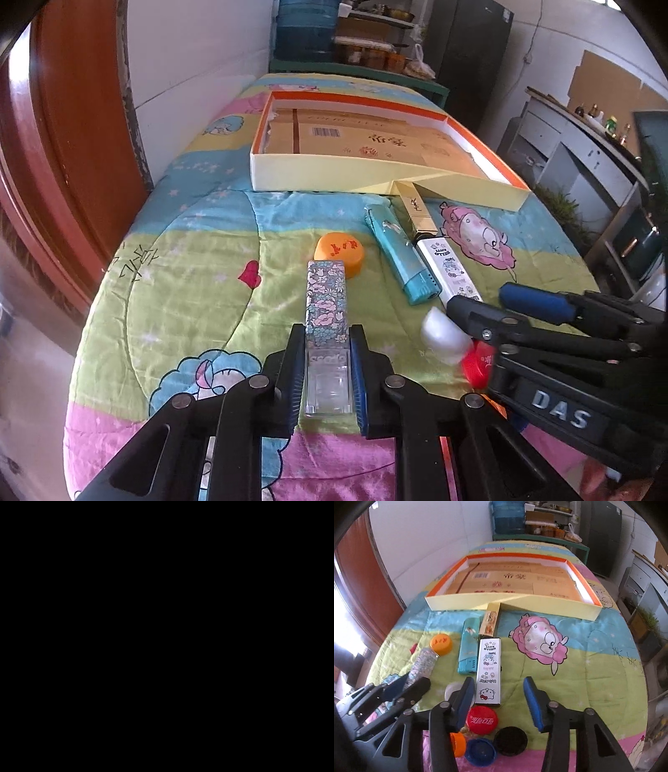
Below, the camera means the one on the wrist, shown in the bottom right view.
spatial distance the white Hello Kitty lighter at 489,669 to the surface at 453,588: 21 cm
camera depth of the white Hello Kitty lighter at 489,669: 13 cm
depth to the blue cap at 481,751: 9 cm
